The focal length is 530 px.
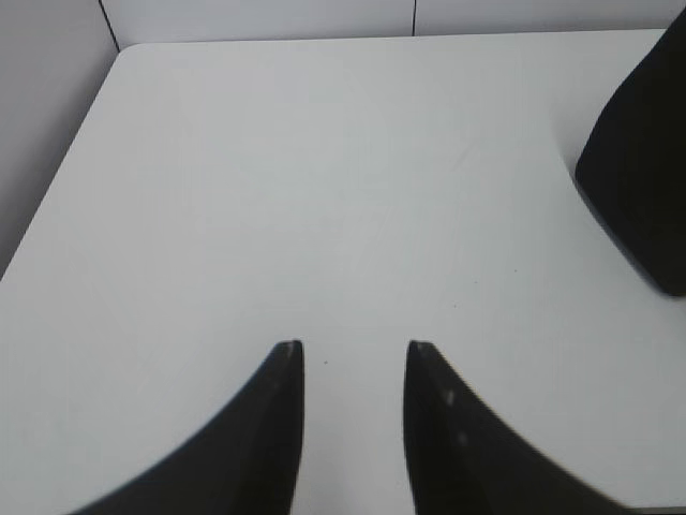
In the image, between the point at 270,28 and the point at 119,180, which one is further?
the point at 270,28

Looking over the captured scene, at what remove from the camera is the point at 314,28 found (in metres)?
0.733

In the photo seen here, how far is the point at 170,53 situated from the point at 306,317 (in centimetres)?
46.8

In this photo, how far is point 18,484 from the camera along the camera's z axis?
34.8cm

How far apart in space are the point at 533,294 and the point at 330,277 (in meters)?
0.167

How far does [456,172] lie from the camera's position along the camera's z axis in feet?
1.749

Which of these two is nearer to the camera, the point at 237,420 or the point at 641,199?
the point at 237,420

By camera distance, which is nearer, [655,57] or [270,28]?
[655,57]

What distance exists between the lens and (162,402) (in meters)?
0.382

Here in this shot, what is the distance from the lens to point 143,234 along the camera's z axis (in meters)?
0.492

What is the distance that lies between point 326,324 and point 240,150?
241 mm

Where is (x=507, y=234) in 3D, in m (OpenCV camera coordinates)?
(0.148, -0.005, 0.476)

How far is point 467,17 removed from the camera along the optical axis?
28.82 inches

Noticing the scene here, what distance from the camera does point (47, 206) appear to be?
0.523 meters

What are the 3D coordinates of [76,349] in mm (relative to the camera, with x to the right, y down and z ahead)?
(-207, 85, 414)

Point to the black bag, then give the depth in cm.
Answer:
(643, 173), 44.1 cm

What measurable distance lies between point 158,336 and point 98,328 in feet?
0.167

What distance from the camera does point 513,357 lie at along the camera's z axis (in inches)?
15.57
